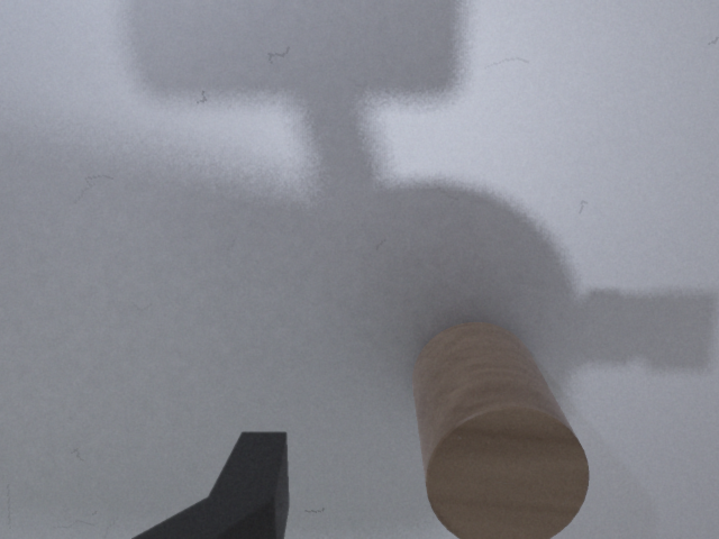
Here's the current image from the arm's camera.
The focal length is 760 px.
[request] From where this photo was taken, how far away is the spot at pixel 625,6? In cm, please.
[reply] 18.6 cm.
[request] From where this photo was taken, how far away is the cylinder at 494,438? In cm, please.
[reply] 15.9 cm.
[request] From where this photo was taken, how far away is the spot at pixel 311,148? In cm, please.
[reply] 19.6 cm.
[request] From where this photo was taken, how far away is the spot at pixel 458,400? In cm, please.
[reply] 16.7 cm.
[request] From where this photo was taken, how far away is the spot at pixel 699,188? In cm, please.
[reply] 19.8 cm.
